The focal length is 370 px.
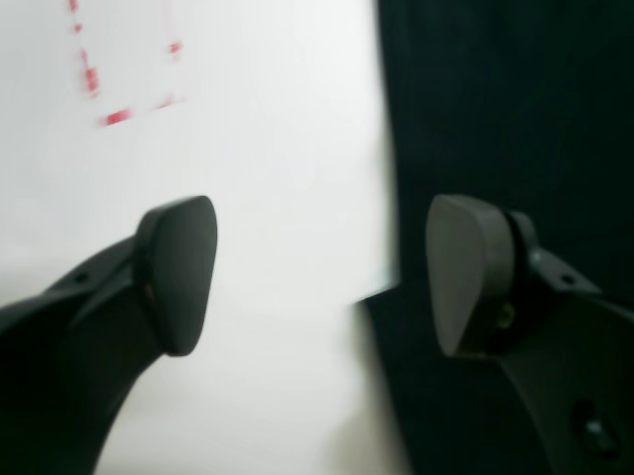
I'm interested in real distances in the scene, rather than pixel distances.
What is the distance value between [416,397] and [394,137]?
16.6 cm

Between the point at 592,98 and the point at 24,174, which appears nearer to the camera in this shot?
the point at 592,98

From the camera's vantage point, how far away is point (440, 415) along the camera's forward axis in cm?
22.8

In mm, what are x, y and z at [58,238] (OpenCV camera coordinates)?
(-209, 1, 311)

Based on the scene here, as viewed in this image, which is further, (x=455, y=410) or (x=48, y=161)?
(x=48, y=161)

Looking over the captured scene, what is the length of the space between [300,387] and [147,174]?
19.3 centimetres

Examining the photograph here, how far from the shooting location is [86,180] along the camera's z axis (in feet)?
1.00

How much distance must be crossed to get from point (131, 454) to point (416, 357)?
8.97 inches

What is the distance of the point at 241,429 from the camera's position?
264 millimetres

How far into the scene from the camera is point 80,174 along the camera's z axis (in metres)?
0.31

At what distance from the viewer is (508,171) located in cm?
22.1

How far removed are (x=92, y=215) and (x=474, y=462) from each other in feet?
1.07

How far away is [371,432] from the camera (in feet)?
0.79

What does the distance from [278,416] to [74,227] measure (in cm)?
21.9

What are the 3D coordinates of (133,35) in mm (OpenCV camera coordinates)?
(-140, -155, 293)

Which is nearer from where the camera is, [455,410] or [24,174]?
[455,410]

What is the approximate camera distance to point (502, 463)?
219 mm

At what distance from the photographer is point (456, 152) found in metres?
0.23

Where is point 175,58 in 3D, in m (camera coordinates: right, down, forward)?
(-0.105, -0.133, 0.283)

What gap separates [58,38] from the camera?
31.3 centimetres

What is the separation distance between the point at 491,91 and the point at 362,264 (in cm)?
13.2
